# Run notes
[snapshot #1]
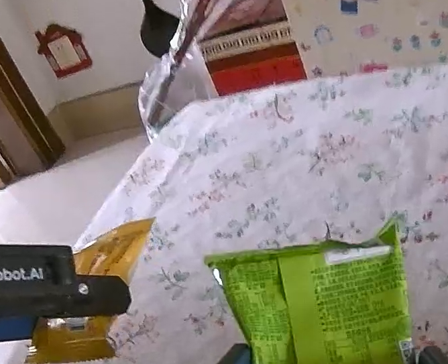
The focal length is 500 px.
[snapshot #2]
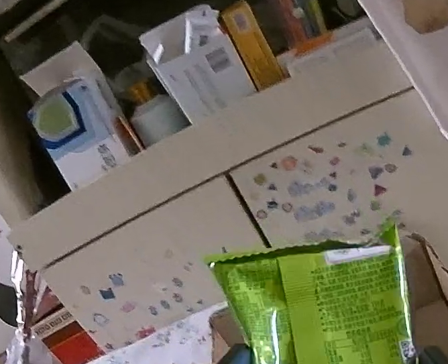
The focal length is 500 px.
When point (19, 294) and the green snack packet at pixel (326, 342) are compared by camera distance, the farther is point (19, 294).
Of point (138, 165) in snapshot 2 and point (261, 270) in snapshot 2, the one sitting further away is point (138, 165) in snapshot 2.
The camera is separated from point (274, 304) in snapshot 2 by 13 centimeters.
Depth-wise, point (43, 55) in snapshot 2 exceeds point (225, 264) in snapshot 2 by 43 centimeters.
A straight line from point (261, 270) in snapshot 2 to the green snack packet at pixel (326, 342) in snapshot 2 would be 3 centimeters long.
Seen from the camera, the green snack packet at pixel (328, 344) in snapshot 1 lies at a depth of 12 centimeters.
